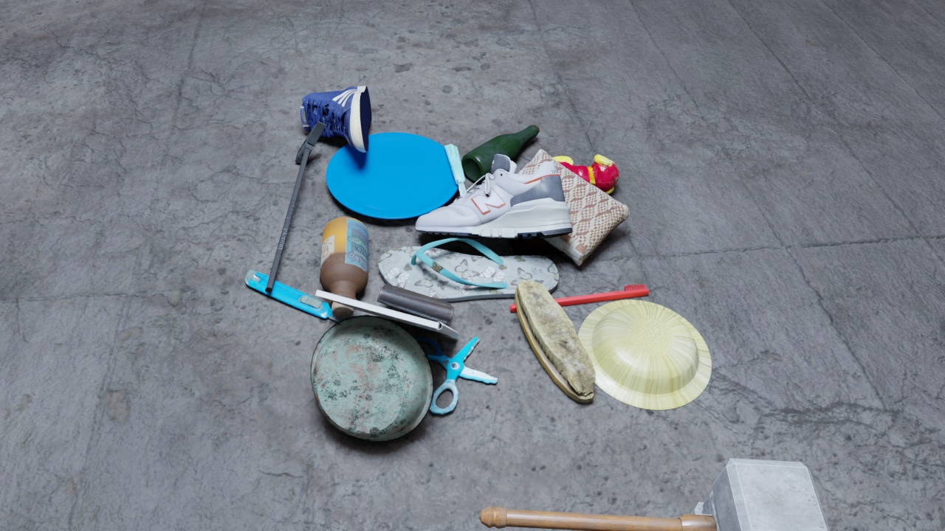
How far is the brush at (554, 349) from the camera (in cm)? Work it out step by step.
Edge pixels: (524, 280), (585, 404)
Actual size across the line of sight ≈ 18.6 cm
Apparent size = √((585 - 524)² + (404 - 280)²) = 138 px
Focal length ≈ 680 px
Depth = focal length · actual size / apparent size = 680 · 18.6 / 138 = 91.7 cm
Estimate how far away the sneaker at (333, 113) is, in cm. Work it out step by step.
Edge pixels: (300, 119), (371, 119)
Actual size across the line of sight ≈ 12.0 cm
Apparent size = 371 - 300 = 71 px
Depth = focal length · actual size / apparent size = 680 · 12.0 / 71 = 114.9 cm
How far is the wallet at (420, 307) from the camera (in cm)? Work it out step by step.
Edge pixels: (379, 292), (453, 315)
Actual size across the line of sight ≈ 10.4 cm
Apparent size = √((453 - 379)² + (315 - 292)²) = 77 px
Depth = focal length · actual size / apparent size = 680 · 10.4 / 77 = 91.8 cm
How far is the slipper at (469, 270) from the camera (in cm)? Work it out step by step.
Edge pixels: (377, 266), (557, 284)
Actual size across the line of sight ≈ 26.5 cm
Apparent size = √((557 - 377)² + (284 - 266)²) = 181 px
Depth = focal length · actual size / apparent size = 680 · 26.5 / 181 = 99.6 cm
